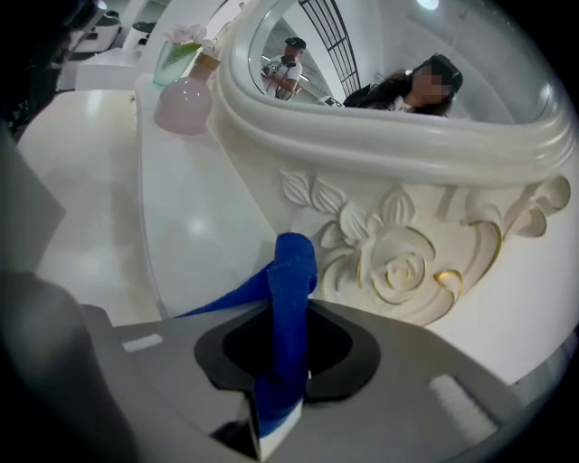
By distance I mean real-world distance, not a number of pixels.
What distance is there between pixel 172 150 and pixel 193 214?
0.09m

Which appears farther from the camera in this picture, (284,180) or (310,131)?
(284,180)

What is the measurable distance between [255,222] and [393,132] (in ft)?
0.49

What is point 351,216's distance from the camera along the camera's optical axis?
0.11m

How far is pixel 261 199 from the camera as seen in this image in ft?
0.50

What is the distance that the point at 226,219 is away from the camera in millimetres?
128

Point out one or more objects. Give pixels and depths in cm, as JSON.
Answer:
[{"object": "cloth", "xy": [292, 290], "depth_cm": 8.6}]

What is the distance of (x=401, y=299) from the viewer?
89 mm

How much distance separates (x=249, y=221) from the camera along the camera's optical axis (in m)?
0.15

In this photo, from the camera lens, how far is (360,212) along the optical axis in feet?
0.33

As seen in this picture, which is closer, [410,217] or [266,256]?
[410,217]

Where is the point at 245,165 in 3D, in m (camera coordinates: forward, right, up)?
(0.153, -0.054, 0.081)

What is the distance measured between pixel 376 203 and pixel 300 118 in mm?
94

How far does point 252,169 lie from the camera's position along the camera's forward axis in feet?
0.49

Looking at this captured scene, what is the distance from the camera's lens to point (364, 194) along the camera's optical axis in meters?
0.10

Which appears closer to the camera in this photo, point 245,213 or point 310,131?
point 310,131

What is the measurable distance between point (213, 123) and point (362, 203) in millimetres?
214

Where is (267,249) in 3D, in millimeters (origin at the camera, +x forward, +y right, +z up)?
(144, -25, -19)
